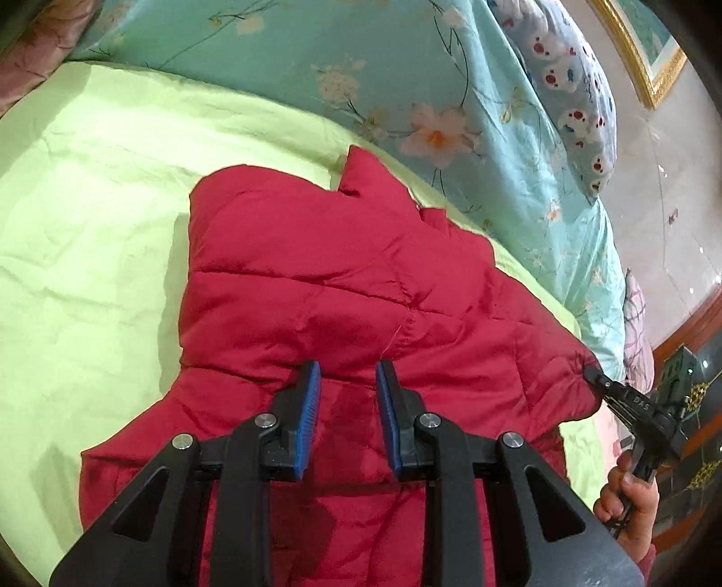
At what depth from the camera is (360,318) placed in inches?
5.07

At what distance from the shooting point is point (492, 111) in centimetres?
27.6

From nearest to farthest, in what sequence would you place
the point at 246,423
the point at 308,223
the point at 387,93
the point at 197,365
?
the point at 246,423 < the point at 197,365 < the point at 308,223 < the point at 387,93

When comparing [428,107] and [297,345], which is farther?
[428,107]

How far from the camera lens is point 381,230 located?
0.160m

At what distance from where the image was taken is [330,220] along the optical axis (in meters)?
0.147

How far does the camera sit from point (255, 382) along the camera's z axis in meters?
0.113

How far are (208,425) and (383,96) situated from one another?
1.173 feet

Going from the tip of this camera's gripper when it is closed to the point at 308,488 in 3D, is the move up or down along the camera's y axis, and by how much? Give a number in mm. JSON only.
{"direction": "down", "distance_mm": 58}

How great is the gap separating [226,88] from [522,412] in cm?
42.7

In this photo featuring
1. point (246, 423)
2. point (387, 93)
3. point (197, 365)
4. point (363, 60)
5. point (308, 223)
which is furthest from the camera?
point (387, 93)

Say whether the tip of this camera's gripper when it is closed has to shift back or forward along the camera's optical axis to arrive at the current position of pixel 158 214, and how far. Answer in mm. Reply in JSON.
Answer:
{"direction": "forward", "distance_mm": 39}

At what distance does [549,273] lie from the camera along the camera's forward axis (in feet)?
1.810

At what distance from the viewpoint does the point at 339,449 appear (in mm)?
119

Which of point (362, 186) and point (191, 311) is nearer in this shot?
point (191, 311)

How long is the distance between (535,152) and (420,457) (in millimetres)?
481

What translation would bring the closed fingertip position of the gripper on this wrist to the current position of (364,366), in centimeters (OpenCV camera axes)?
(0.8, 0.0, 0.4)

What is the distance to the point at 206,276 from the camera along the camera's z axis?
115mm

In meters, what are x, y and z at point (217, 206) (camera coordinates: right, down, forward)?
(-0.070, -0.048, 0.132)

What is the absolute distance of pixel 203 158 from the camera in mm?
209

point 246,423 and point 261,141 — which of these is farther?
point 261,141

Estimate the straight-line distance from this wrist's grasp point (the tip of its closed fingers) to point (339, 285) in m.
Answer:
0.040

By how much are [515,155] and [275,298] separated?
0.417 m

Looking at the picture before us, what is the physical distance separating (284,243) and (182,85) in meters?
0.285

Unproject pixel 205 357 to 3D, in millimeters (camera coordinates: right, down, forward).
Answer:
(-62, 27, 108)

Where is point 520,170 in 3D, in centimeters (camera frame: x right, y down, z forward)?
(27.5, -20.0, 35.0)

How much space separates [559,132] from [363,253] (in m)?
0.515
